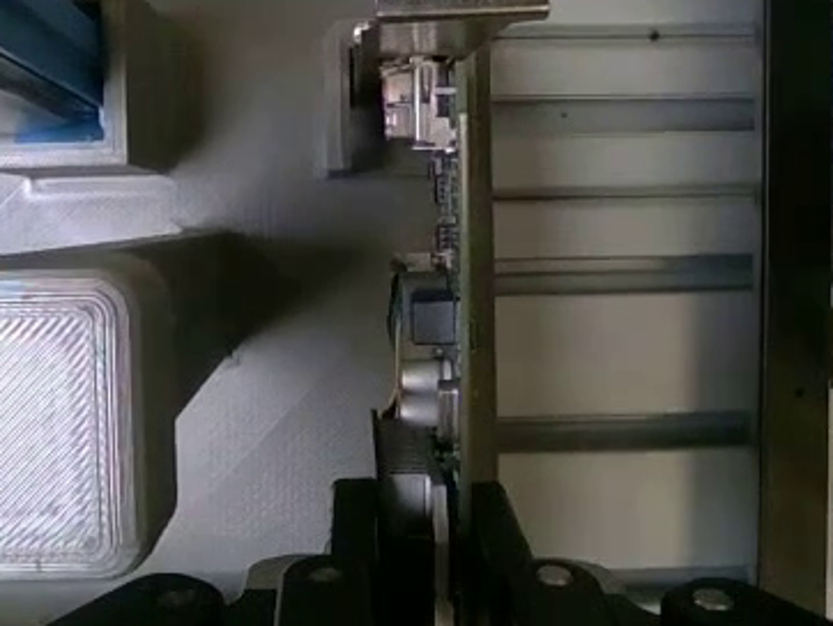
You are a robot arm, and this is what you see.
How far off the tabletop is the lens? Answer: Roughly 22.2cm.
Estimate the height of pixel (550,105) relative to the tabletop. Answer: Roughly 0.0cm.
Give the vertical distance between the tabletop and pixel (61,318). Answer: Roughly 14.2cm.
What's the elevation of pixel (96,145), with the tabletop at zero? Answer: Roughly 3.8cm.
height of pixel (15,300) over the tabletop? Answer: Roughly 14.2cm.
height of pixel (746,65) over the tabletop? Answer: Roughly 0.0cm.
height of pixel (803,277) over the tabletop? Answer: Roughly 1.9cm.
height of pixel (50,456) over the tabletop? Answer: Roughly 14.2cm.
